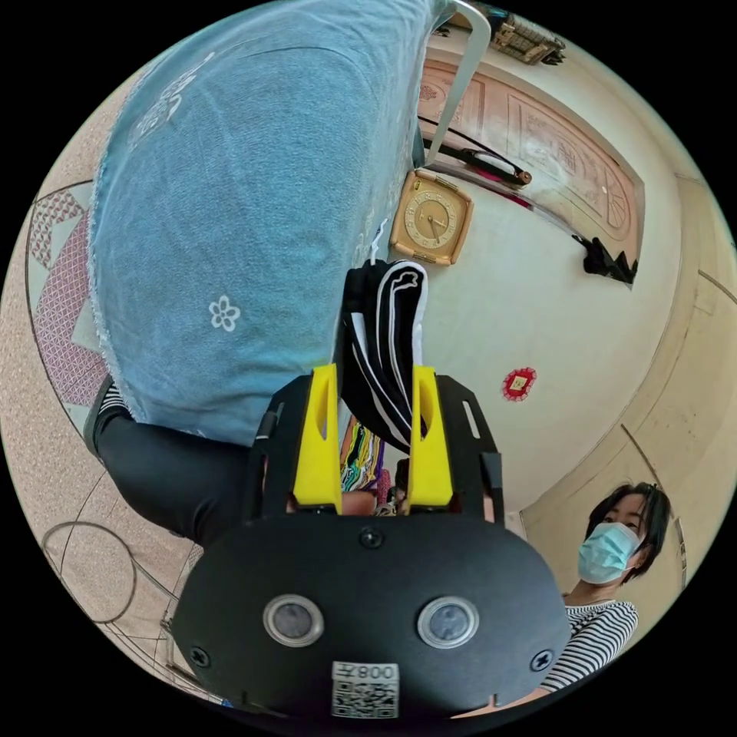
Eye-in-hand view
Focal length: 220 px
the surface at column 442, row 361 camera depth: 1504mm
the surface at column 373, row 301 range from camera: 240mm
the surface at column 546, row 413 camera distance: 1684mm
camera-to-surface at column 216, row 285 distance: 128mm
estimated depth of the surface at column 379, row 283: 227mm
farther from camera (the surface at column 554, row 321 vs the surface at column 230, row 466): the surface at column 554, row 321
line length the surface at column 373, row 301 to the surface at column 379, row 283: 22mm
